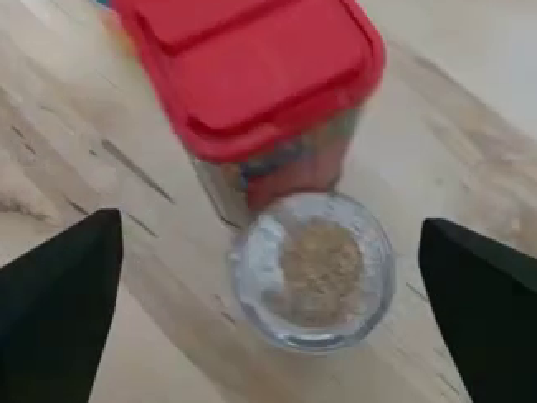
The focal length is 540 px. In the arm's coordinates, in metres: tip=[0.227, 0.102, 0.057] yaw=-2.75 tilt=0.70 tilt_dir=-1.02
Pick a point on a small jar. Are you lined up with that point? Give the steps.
Small jar: at (316, 270)
Going straight down, the gripper lands at: (277, 246)
Error right in the picture ~ 0.008 m
Error up in the picture ~ -0.006 m
Picture right, in the arm's axes = (cos(yaw), sin(yaw)) = (cos(-2.75), sin(-2.75)) = (-0.924, -0.382)
Picture up, in the arm's axes = (-sin(yaw), cos(yaw)) = (0.382, -0.924)
Move = error right * picture right + error up * picture up = 0.008 * (-0.924, -0.382) + (-0.006) * (0.382, -0.924) = (-0.010, 0.002) m
New position = tip + move = (0.227, 0.102) + (-0.010, 0.002) = (0.217, 0.104) m
Length of the move = sqrt((-0.010)**2 + 0.002**2) = 0.010 m
Lined up (within 0.02 m)? 0.010 < 0.02, so yes
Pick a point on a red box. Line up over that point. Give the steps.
Red box: at (247, 23)
Going straight down, the gripper lands at: (277, 246)
Error right in the picture ~ -0.005 m
Error up in the picture ~ 0.044 m
Picture right, in the arm's axes = (cos(yaw), sin(yaw)) = (cos(-2.75), sin(-2.75)) = (-0.924, -0.382)
Picture up, in the arm's axes = (-sin(yaw), cos(yaw)) = (0.382, -0.924)
Move = error right * picture right + error up * picture up = -0.005 * (-0.924, -0.382) + 0.044 * (0.382, -0.924) = (0.021, -0.039) m
New position = tip + move = (0.227, 0.102) + (0.021, -0.039) = (0.248, 0.063) m
Length of the move = sqrt(0.021**2 + (-0.039)**2) = 0.044 m
Lined up before moving (within 0.02 m)? 0.044 >= 0.02, so no
